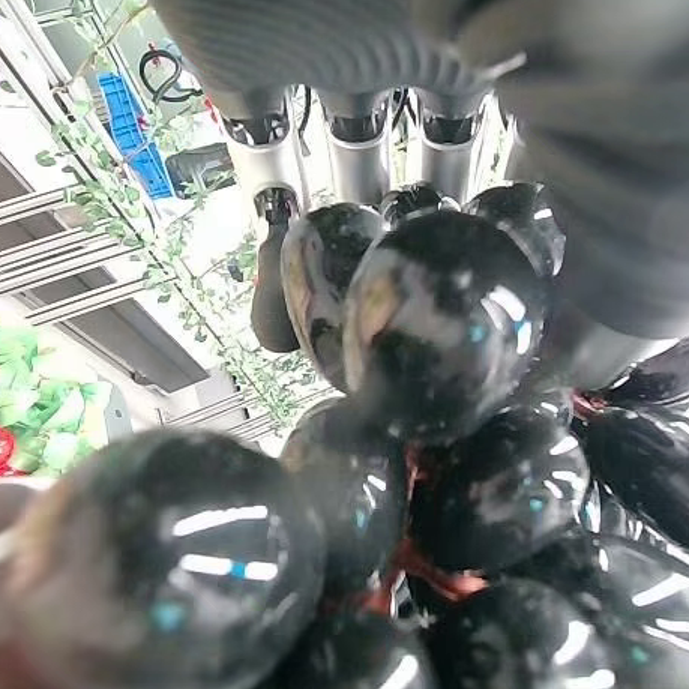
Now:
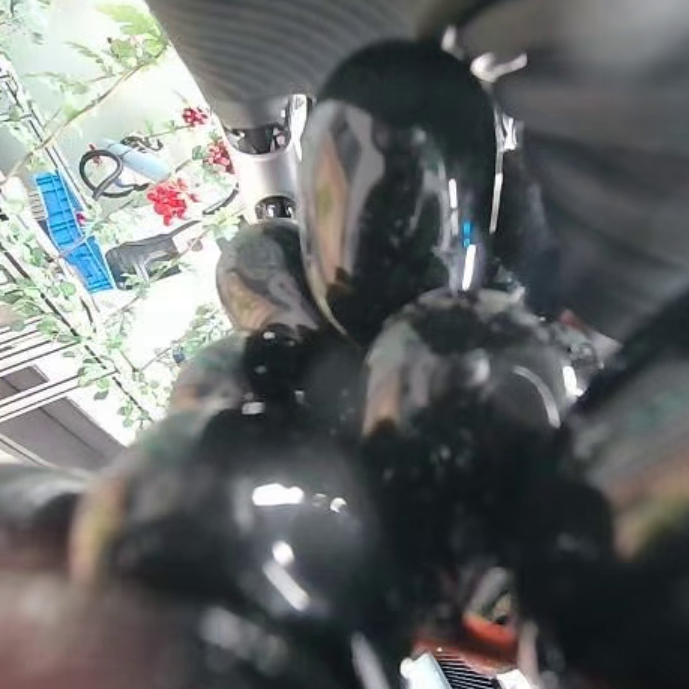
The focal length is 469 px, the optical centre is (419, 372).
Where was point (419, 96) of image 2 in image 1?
moved
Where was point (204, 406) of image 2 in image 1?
moved
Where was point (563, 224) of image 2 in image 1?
on the gripper
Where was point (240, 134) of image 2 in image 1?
on the gripper
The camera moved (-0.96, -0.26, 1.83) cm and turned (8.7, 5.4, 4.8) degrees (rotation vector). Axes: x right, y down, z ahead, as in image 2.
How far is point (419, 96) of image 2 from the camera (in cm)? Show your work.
Match in image 1: it moved, so can't triangulate
Depth by eye ≈ 6.5 cm
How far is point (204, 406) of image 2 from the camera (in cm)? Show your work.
Match in image 1: it moved, so can't triangulate
Depth by eye ≈ 6.9 cm
